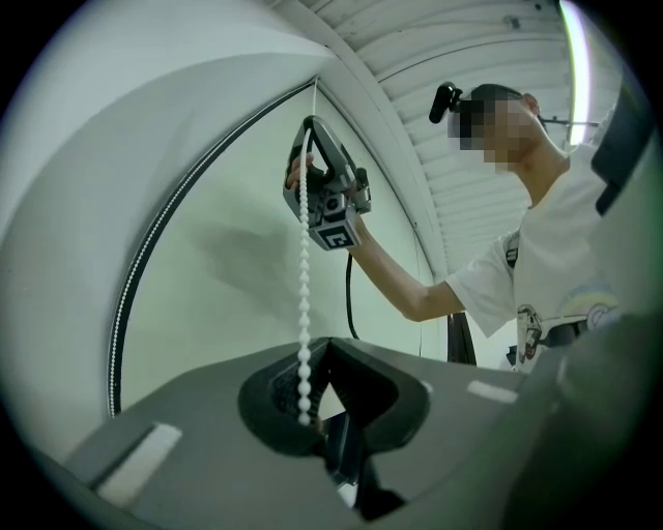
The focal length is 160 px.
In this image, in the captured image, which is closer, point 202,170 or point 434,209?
point 202,170

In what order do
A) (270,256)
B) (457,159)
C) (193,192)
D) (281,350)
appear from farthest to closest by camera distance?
1. (457,159)
2. (270,256)
3. (193,192)
4. (281,350)

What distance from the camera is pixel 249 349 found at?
0.23 meters

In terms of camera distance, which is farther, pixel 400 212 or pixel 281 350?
pixel 400 212

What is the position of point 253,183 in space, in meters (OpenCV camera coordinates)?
(-0.161, -0.168, 0.295)

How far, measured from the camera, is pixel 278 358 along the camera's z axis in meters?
0.07

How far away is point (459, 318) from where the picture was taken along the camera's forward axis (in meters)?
2.15

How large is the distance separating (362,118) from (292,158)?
101.8 cm

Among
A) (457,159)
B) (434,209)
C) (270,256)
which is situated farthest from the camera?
(434,209)

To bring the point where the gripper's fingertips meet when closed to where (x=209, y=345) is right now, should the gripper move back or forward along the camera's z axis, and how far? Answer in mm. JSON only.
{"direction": "forward", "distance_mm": 80}

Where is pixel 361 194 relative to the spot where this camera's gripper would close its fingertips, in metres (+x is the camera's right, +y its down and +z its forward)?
(0.042, -0.159, 0.118)

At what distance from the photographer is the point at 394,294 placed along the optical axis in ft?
1.08

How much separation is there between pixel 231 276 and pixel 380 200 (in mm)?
964

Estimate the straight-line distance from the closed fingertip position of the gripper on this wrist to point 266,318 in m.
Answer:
0.21

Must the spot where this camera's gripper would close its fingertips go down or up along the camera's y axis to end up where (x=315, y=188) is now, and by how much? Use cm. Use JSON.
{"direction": "up", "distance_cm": 17.3}

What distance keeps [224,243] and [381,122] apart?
47.54 inches

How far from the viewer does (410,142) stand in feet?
3.46

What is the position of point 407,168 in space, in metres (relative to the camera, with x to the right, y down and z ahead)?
(0.653, -0.782, 1.104)

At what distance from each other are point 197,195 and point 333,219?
0.23 metres

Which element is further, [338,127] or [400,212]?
[400,212]

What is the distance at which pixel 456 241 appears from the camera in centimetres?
210.7

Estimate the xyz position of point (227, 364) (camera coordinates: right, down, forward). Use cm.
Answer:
(-4.7, 4.8, 5.8)

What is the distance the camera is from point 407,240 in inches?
51.61

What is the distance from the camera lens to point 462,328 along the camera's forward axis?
204.5 cm

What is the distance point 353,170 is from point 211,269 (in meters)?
0.28

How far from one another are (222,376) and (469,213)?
97.30 inches

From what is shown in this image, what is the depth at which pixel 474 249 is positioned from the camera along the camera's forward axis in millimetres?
2135
